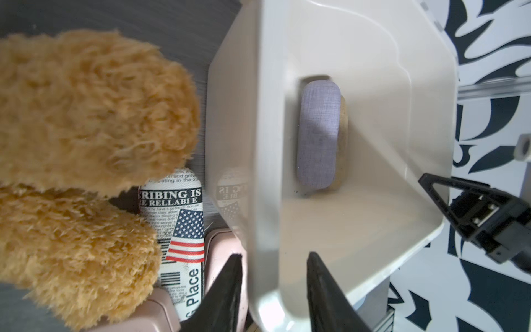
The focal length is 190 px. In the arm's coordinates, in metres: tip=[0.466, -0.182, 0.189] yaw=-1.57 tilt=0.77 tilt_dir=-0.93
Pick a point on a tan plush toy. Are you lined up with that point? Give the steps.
Tan plush toy: pixel (100, 104)
Where the gripper would land, going straight down: (270, 264)
Error right in the picture ≈ -0.065 m
Error up in the picture ≈ 0.071 m
Picture right, in the arm's axes = (cos(yaw), sin(yaw)) = (cos(-1.57), sin(-1.57)) = (0.001, -1.000)
Picture up, in the arm's axes = (-sin(yaw), cos(yaw)) = (1.000, 0.001)
Move = error right * picture right + error up * picture up = -0.065 * (0.001, -1.000) + 0.071 * (1.000, 0.001) = (0.071, 0.065) m
New position = tip + move = (0.466, -0.182) + (0.071, 0.065) = (0.537, -0.117) m
Distance to move = sqrt(0.071^2 + 0.065^2) = 0.096 m
Lined up (within 0.02 m)? 0.096 >= 0.02, so no
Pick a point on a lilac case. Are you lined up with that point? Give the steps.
Lilac case: pixel (321, 93)
Where the gripper would land, going straight down: (270, 264)
Error right in the picture ≈ 0.176 m
Error up in the picture ≈ 0.135 m
Picture right, in the arm's axes = (cos(yaw), sin(yaw)) = (cos(-1.57), sin(-1.57)) = (0.001, -1.000)
Picture up, in the arm's axes = (-sin(yaw), cos(yaw)) = (1.000, 0.001)
Move = error right * picture right + error up * picture up = 0.176 * (0.001, -1.000) + 0.135 * (1.000, 0.001) = (0.135, -0.176) m
New position = tip + move = (0.466, -0.182) + (0.135, -0.176) = (0.601, -0.358) m
Distance to move = sqrt(0.135^2 + (-0.176)^2) = 0.222 m
Lined up (within 0.02 m)? 0.222 >= 0.02, so no
